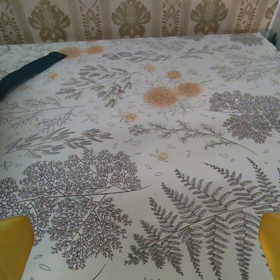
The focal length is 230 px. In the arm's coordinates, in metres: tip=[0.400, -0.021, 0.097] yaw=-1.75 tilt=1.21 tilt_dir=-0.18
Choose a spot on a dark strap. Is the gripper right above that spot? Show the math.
Dark strap: pixel (19, 78)
Where the gripper would land: (146, 278)
Error right in the image: about -0.165 m
Error up in the image: about 0.232 m
Image right, in the arm's axes = (cos(yaw), sin(yaw)) = (cos(-1.75), sin(-1.75)) = (-0.178, -0.984)
Image up, in the arm's axes = (-sin(yaw), cos(yaw)) = (0.984, -0.178)
Move = error right * image right + error up * image up = -0.165 * (-0.178, -0.984) + 0.232 * (0.984, -0.178) = (0.258, 0.121) m
Target = tip + move = (0.400, -0.021) + (0.258, 0.121) = (0.658, 0.100) m
Length of the move = sqrt(0.258^2 + 0.121^2) = 0.285 m
Lined up (within 0.02 m)? 0.285 >= 0.02, so no
